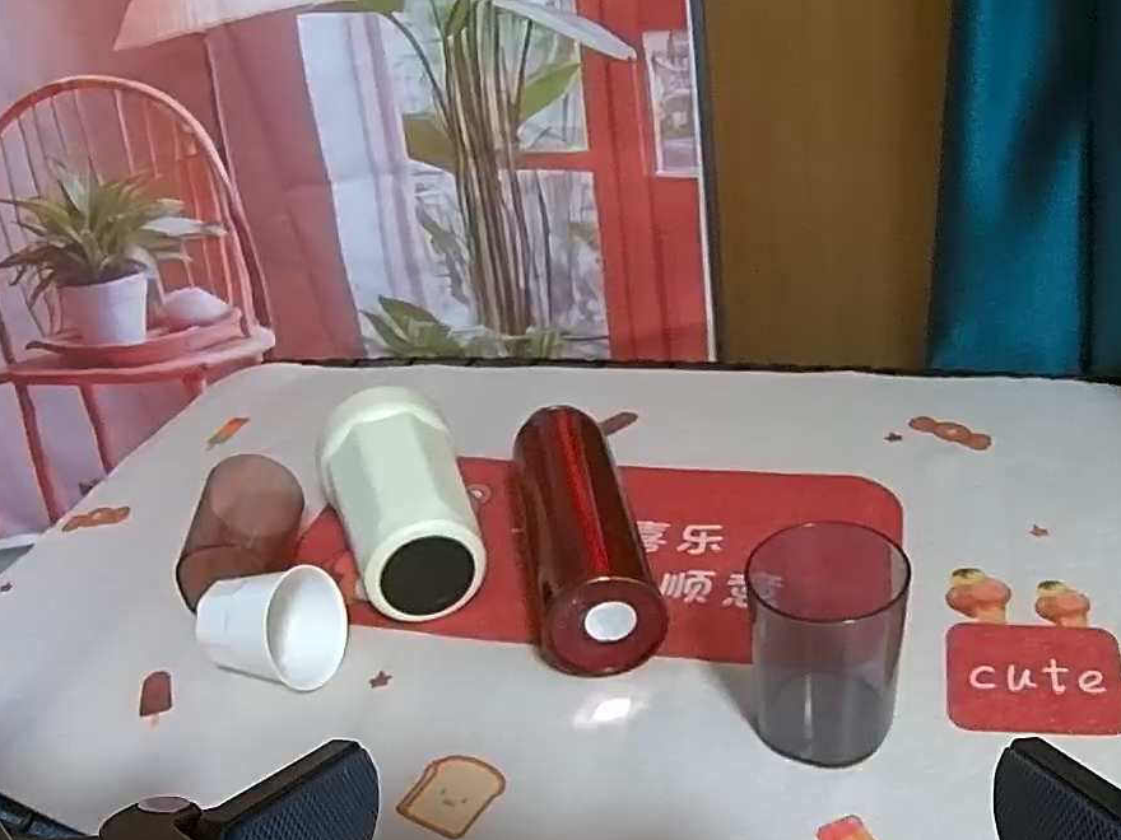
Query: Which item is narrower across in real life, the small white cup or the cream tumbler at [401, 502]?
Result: small white cup
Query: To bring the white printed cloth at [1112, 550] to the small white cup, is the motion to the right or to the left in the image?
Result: left
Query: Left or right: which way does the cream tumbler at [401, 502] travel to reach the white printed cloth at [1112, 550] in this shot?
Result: right
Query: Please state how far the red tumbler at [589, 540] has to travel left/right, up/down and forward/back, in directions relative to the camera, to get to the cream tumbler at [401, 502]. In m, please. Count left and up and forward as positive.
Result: 0.102, 0.020, 0.006
